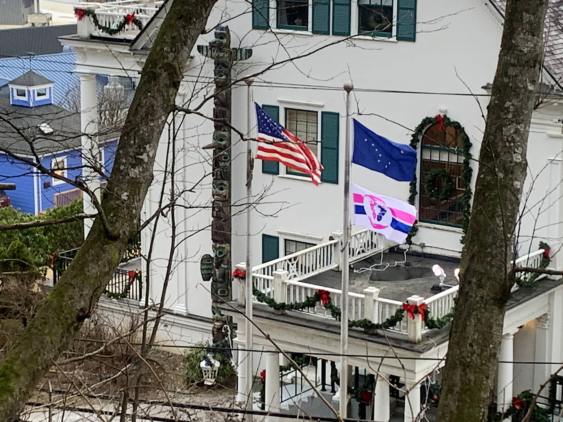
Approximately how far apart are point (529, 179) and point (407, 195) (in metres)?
2.75

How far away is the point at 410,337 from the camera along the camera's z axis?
19340 millimetres

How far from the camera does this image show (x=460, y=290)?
871cm

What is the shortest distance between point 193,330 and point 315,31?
322 inches

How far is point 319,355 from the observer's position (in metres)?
20.7

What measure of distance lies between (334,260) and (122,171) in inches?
621

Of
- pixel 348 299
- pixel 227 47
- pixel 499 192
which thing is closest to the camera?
pixel 499 192

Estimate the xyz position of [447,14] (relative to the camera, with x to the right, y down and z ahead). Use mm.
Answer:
(3415, -4056, 22526)

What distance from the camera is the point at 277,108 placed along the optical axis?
82.6 feet

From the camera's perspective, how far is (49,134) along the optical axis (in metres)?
8.03

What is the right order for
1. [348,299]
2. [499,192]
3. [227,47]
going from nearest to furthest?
[499,192]
[348,299]
[227,47]

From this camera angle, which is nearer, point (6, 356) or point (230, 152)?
point (6, 356)

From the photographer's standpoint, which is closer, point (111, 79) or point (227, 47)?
point (227, 47)

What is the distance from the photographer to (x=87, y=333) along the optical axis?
2366 cm

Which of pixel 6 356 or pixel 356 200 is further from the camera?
pixel 356 200

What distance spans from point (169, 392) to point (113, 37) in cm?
1019

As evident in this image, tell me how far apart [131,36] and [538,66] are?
1975 cm

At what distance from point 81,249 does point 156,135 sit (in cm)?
95

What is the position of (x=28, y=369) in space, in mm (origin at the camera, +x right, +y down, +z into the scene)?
(-1612, 1010, 6935)

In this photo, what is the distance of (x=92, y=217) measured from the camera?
7899mm

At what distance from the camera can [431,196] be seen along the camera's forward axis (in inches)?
914

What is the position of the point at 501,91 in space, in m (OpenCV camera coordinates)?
(1.79, -0.97, 8.90)

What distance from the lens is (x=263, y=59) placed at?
25.1 m
